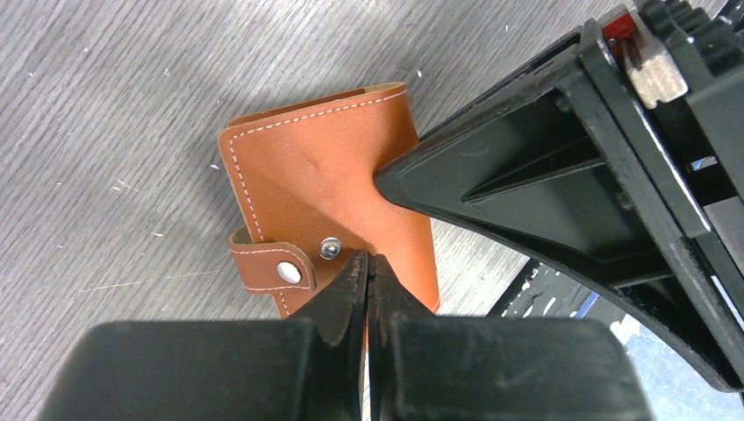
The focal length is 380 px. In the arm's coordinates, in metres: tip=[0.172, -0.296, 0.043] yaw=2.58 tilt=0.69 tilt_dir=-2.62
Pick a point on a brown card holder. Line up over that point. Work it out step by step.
Brown card holder: pixel (305, 151)
Spot straight below the gripper: (342, 235)
Error right in the image ≈ -0.023 m
Error up in the image ≈ 0.044 m
Image right, in the arm's axes = (cos(yaw), sin(yaw)) = (cos(2.58), sin(2.58)) = (-0.846, 0.533)
Image up, in the arm's axes = (-sin(yaw), cos(yaw)) = (-0.533, -0.846)
Move = error right × image right + error up × image up = -0.023 × (-0.846, 0.533) + 0.044 × (-0.533, -0.846) = (-0.004, -0.049) m
Target = tip + move = (0.172, -0.296) + (-0.004, -0.049) = (0.168, -0.345) m
Distance to move = √((-0.004)² + (-0.049)²) = 0.049 m
Lined up to begin with (within 0.02 m)? 0.049 ≥ 0.02, so no
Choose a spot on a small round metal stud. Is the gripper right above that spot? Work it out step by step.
Small round metal stud: pixel (288, 271)
Spot straight below the gripper: (342, 235)
Error right in the image ≈ -0.032 m
Error up in the image ≈ 0.004 m
Image right, in the arm's axes = (cos(yaw), sin(yaw)) = (cos(2.58), sin(2.58)) = (-0.846, 0.533)
Image up, in the arm's axes = (-sin(yaw), cos(yaw)) = (-0.533, -0.846)
Move = error right × image right + error up × image up = -0.032 × (-0.846, 0.533) + 0.004 × (-0.533, -0.846) = (0.025, -0.020) m
Target = tip + move = (0.172, -0.296) + (0.025, -0.020) = (0.197, -0.316) m
Distance to move = √(0.025² + (-0.020)²) = 0.032 m
Lined up (within 0.02 m)? 0.032 ≥ 0.02, so no
